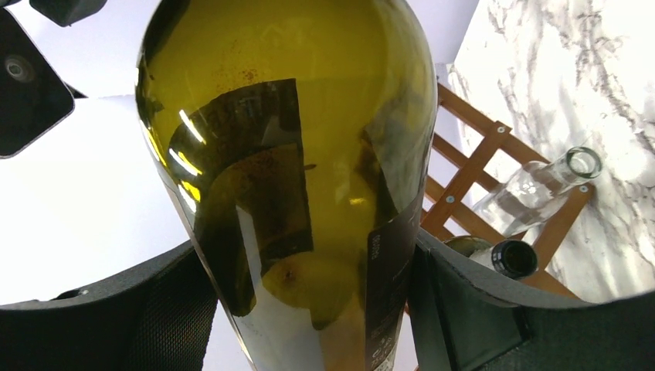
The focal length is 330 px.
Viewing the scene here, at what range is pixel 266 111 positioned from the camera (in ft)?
0.220

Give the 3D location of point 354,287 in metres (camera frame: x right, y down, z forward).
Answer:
(0.006, 0.026, 0.089)

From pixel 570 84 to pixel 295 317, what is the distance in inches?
17.11

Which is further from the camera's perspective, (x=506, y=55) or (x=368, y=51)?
(x=506, y=55)

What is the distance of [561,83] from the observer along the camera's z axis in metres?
0.397

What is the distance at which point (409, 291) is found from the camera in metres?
0.129

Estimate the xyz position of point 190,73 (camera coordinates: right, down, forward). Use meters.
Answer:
(-0.028, -0.024, 0.067)

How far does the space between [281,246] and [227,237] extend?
13 millimetres

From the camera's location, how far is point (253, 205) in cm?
7.4

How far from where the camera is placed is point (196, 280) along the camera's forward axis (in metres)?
0.107

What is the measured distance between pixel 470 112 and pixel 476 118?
0.011 metres

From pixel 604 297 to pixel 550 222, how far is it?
0.332ft

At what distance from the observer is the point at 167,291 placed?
8.8 centimetres

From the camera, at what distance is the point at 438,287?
0.098 m

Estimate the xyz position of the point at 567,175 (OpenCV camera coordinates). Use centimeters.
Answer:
(20.4, -1.2, 28.6)

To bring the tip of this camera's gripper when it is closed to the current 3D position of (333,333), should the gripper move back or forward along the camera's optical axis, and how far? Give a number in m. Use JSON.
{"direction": "back", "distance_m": 0.052}

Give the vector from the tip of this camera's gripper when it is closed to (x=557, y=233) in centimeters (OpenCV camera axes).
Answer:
(24.1, 2.6, 19.3)

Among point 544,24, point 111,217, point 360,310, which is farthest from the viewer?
point 111,217

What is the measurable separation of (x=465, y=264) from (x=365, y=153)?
1.98 inches

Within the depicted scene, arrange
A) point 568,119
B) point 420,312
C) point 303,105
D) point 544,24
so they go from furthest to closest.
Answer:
point 544,24 > point 568,119 > point 420,312 > point 303,105

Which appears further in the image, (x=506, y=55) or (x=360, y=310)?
(x=506, y=55)

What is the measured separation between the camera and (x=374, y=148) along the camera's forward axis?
73 millimetres

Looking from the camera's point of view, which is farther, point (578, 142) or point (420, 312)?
point (578, 142)

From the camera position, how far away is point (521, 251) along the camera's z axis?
233mm

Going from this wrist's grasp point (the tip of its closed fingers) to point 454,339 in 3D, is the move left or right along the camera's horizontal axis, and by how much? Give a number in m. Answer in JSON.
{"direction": "right", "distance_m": 0.040}

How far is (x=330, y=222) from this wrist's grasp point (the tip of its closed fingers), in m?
0.074

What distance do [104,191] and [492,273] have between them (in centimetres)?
90.3
